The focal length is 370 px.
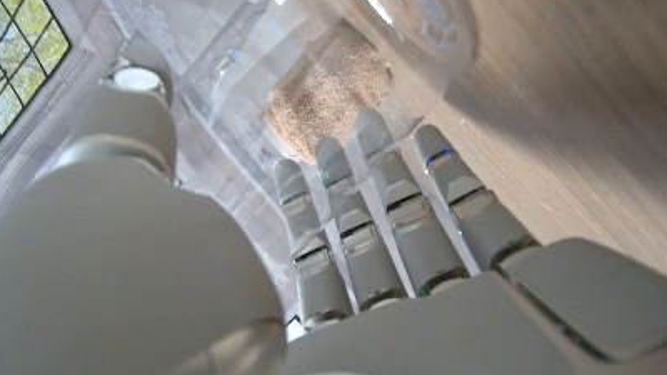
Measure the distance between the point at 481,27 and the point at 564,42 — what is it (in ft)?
0.098

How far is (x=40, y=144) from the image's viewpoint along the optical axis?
0.665 meters

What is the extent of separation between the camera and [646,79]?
0.078 m

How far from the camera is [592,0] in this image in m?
0.075

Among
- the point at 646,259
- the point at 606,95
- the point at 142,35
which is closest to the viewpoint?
the point at 606,95

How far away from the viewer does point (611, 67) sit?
0.084m

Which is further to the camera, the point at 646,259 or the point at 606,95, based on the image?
the point at 646,259

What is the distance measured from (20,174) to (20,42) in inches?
8.33

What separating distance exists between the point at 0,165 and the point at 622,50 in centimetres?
89.3

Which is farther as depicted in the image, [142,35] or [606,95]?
[142,35]

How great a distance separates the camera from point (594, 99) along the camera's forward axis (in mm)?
96

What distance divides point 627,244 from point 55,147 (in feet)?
2.636

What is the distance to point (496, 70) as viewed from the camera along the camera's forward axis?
0.128 metres

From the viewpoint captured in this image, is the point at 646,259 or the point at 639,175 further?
the point at 646,259

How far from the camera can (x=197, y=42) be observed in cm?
63.4

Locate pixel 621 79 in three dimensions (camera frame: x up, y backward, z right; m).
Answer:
(0.022, -0.083, 0.064)

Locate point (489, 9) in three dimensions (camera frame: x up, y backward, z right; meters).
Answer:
(0.045, -0.105, 0.043)

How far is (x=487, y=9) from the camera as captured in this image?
10.6cm

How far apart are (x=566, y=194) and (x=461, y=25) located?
3.30 inches

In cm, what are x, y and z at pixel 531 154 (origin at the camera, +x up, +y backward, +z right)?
(1.3, -15.5, 8.2)

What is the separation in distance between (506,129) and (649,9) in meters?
0.091

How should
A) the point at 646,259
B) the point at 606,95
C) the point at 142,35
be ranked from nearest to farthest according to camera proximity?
the point at 606,95, the point at 646,259, the point at 142,35

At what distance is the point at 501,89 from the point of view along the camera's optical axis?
134mm
